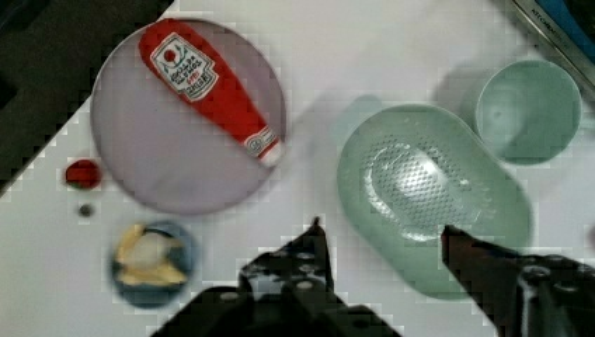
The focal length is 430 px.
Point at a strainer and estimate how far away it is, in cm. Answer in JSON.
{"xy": [428, 190], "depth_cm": 55.1}
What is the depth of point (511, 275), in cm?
13.0
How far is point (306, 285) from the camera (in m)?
0.11
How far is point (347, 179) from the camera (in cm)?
53.8
